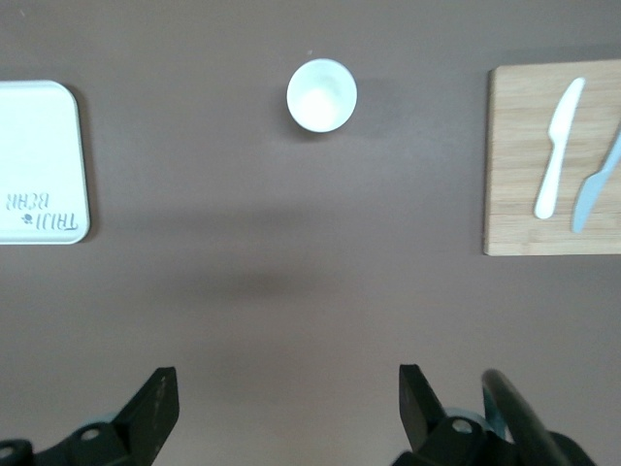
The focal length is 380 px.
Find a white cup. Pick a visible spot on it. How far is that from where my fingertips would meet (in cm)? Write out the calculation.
Where the fingertips would meet: pixel (288, 371), depth ~ 16.4 cm
White cup: pixel (322, 92), depth ~ 46.4 cm
Forward = object depth - fingertip depth = 46.4 - 16.4 = 30.0 cm
Right of the fingertips ~ 2.3 cm
Down from the fingertips ~ -23.5 cm
Straight-line distance = sqrt(forward**2 + right**2 + down**2) = sqrt(30.0**2 + 2.3**2 + (-23.5)**2) = 38.2 cm
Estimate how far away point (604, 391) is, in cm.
52.8
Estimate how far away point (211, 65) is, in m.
0.490
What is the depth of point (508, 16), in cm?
45.9
